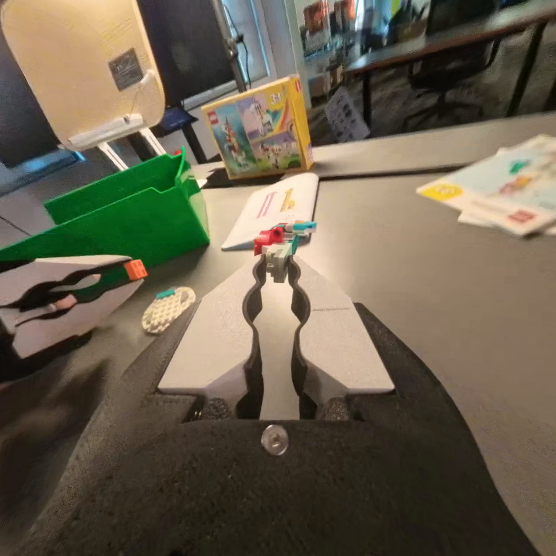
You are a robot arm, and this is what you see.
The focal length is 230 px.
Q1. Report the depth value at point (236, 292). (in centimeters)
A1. The range from the camera to point (236, 292) is 10.1 centimeters.

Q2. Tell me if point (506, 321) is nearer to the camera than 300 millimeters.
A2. yes

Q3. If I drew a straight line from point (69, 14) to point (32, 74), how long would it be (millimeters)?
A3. Point (32, 74) lies at a distance from point (69, 14) of about 178 millimeters.

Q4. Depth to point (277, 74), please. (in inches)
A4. Measured from the camera, point (277, 74) is 171.1 inches away.

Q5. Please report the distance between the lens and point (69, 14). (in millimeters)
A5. From the viewpoint of this photo, point (69, 14) is 385 millimeters away.

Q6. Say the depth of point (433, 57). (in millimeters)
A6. The camera sees point (433, 57) at a depth of 1947 millimeters.

